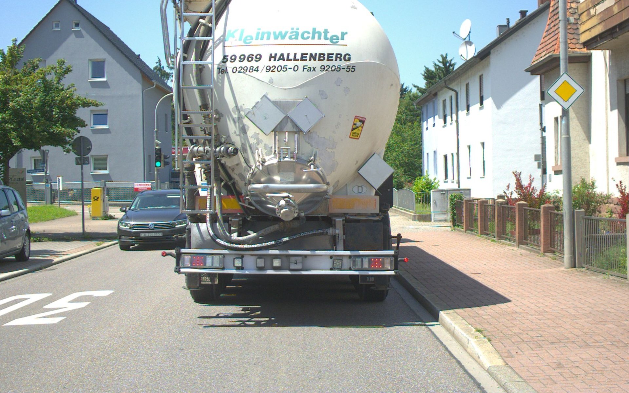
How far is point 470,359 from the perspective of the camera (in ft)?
32.1

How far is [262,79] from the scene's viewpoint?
37.9 feet

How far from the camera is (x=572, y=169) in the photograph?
28.0m

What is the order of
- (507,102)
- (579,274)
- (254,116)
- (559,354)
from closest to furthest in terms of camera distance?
(559,354), (254,116), (579,274), (507,102)

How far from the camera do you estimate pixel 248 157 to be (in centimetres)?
1174

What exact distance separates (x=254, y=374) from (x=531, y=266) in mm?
9713

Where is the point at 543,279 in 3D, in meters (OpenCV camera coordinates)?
(3.18, 1.20, 15.47)

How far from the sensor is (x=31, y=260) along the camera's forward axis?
2303 cm

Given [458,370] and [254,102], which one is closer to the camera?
[458,370]

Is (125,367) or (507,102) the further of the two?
(507,102)

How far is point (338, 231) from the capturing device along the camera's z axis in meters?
12.1

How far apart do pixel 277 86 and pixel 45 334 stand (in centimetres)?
352

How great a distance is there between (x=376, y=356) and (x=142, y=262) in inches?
530

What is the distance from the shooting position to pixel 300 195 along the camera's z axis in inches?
447

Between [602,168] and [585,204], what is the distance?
16.0 ft

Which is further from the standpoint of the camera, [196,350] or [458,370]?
[196,350]

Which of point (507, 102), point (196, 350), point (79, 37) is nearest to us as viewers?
point (196, 350)

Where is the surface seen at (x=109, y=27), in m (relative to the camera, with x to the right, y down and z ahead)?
(-12.25, -9.90, 67.83)

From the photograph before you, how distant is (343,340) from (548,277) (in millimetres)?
5753

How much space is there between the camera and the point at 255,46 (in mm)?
11562

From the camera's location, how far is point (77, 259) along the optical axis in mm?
24457

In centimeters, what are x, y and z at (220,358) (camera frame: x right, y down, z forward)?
(-79, 143, 974)

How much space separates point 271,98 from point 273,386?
386cm
